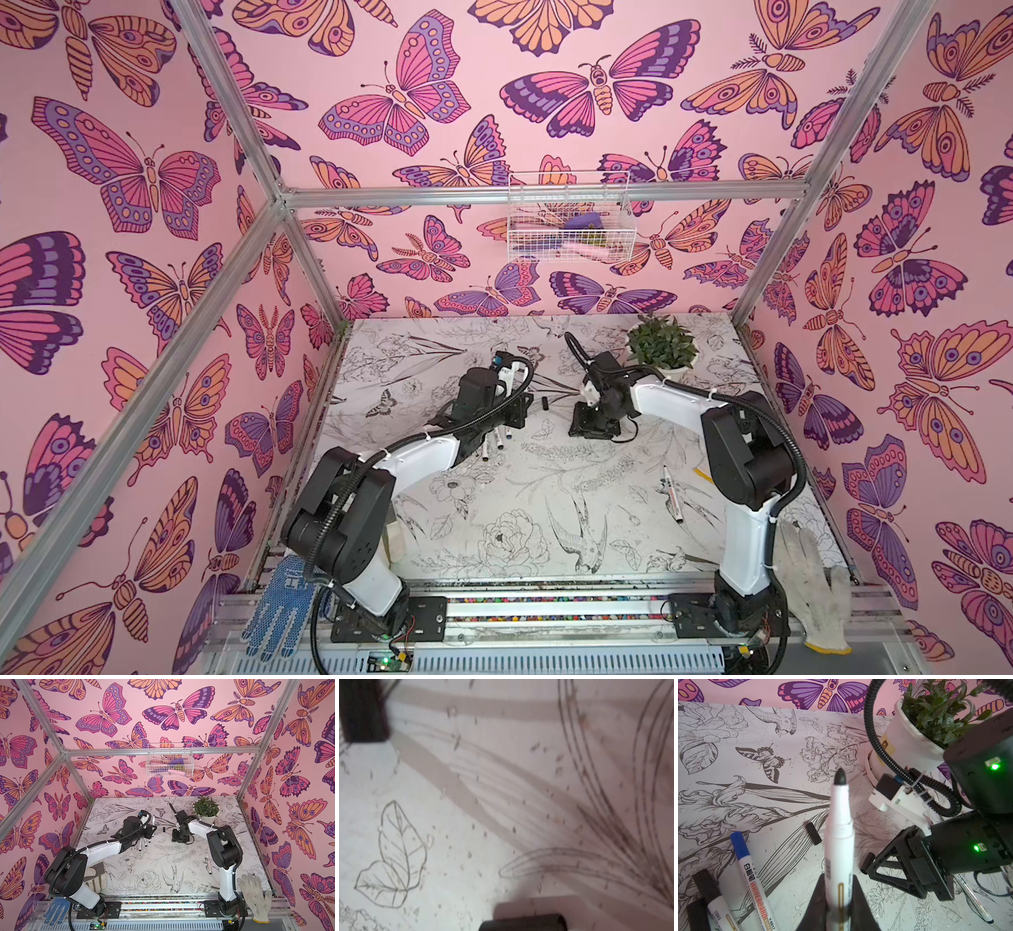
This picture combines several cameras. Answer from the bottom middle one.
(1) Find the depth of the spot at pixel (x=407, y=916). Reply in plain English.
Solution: Measured from the camera, the spot at pixel (x=407, y=916) is 12.9 cm away.
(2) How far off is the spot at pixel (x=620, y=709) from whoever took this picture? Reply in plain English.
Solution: From the viewpoint of this photo, the spot at pixel (x=620, y=709) is 6.8 cm away.
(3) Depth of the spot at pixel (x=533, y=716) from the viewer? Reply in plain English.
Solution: The depth of the spot at pixel (x=533, y=716) is 7.9 cm.
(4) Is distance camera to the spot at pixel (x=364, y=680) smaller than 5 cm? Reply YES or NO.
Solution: NO.
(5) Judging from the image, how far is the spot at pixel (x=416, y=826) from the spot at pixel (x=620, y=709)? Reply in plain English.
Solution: The spot at pixel (x=416, y=826) and the spot at pixel (x=620, y=709) are 9.0 cm apart.
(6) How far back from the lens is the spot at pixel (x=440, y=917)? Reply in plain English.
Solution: The spot at pixel (x=440, y=917) is at a depth of 11.8 cm.
